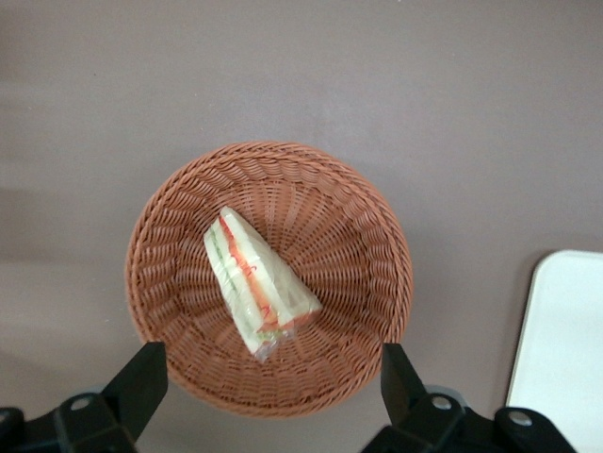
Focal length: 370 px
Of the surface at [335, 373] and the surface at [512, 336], the surface at [335, 373] is higher.
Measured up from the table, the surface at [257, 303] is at 11.4 cm.
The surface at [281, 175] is 1.8 cm above the table.
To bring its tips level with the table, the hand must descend 25.9 cm.
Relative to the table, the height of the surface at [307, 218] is 1.7 cm.
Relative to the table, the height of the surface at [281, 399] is 4.4 cm.
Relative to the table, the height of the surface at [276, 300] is 11.7 cm.
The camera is 41.1 cm above the table.
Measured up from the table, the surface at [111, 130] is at 0.0 cm.
